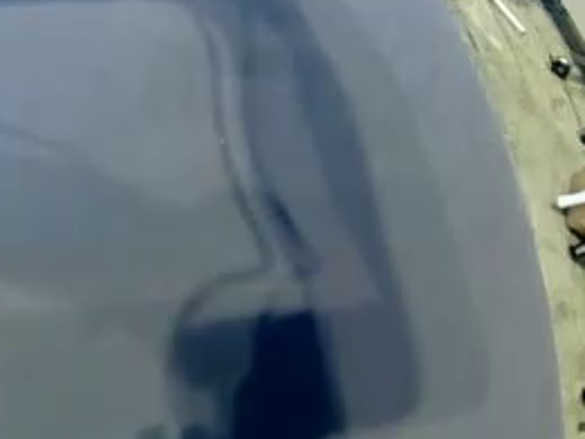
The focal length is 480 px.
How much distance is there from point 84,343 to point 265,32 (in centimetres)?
35.7

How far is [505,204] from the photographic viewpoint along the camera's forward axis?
43.0 centimetres

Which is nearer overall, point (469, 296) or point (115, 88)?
point (469, 296)

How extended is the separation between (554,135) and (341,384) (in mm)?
1462

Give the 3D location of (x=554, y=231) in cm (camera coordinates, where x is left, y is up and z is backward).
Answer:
(-81.4, -0.9, -130.6)

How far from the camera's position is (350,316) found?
375mm

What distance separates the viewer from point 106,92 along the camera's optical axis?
0.436 meters

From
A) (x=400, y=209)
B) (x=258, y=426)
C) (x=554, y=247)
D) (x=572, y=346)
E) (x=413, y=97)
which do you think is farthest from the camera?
(x=554, y=247)

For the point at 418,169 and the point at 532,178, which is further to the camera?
the point at 532,178

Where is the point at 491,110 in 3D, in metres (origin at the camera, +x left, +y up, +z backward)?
(-0.217, 0.121, -0.472)

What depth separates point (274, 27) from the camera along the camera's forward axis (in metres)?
0.482

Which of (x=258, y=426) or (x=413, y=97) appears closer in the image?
(x=258, y=426)

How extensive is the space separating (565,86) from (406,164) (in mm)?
1538

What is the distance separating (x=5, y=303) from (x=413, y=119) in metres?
0.416

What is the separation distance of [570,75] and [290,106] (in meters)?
1.651

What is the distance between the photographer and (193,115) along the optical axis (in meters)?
0.432

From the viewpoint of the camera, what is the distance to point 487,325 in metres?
0.384

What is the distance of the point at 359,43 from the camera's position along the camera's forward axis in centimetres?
48.4

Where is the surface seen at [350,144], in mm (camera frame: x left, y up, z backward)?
(-55, 70, -434)

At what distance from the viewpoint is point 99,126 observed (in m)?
0.420

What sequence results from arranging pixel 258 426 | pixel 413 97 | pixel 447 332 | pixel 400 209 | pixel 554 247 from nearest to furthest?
pixel 258 426
pixel 447 332
pixel 400 209
pixel 413 97
pixel 554 247

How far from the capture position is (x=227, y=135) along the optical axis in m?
0.426

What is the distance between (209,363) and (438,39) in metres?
0.425
